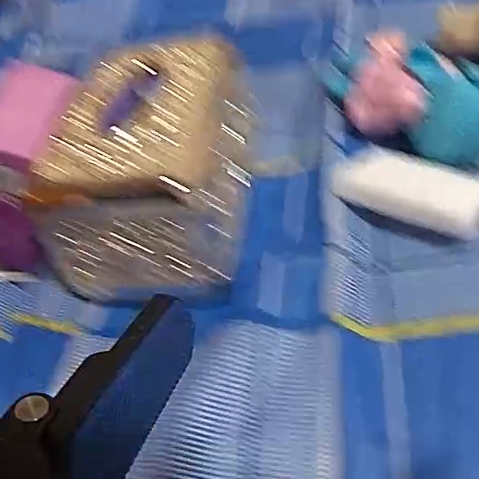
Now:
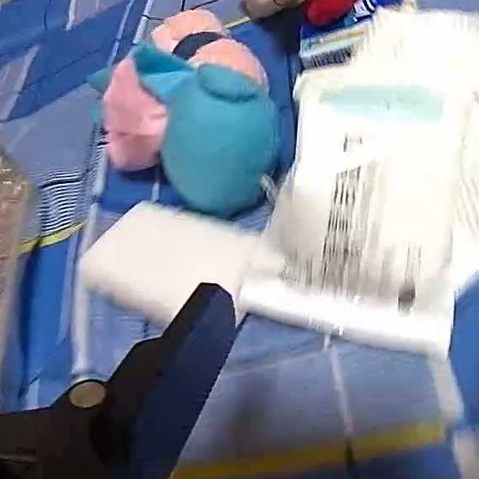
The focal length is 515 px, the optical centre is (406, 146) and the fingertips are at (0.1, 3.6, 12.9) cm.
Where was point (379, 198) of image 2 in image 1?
out of view
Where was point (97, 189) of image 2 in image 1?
[335, 137]
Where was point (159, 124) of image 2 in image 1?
[416, 97]
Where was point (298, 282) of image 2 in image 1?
out of view
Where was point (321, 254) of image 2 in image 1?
out of view
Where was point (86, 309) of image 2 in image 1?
[339, 209]
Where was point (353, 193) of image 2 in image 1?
out of view
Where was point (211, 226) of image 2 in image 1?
[444, 168]
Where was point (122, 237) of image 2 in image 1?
[375, 165]
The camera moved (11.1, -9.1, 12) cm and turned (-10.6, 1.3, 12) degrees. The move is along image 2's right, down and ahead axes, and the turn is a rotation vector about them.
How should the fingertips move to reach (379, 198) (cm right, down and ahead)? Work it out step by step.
Same point in image 1: out of view, so can't triangulate
Depth ≈ 18.6 cm
Right of the camera = (x − centre x) × depth ÷ focal length = (379 − 406) × 18.6 ÷ 515 = -1.0 cm
Down from the camera = (y − centre y) × depth ÷ focal length = (198 − 146) × 18.6 ÷ 515 = 1.9 cm
Offset = (right, down, depth) − fingertips = (-1.0, 1.9, 18.6) − (0.1, 3.6, 12.9) = (-1.1, -1.7, 5.7) cm
Between the fingers? no
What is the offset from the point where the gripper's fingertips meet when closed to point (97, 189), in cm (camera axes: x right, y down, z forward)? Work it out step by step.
Same point in image 1: (335, 137)
Lens distortion: too large to triangulate
Depth ≈ 25.9 cm
Right of the camera ≈ -17.9 cm
Down from the camera ≈ 2.5 cm
Offset = (right, down, depth) − fingertips = (-17.9, 2.5, 25.9) − (0.1, 3.6, 12.9) = (-18.0, -1.1, 13.0) cm
Between the fingers? no
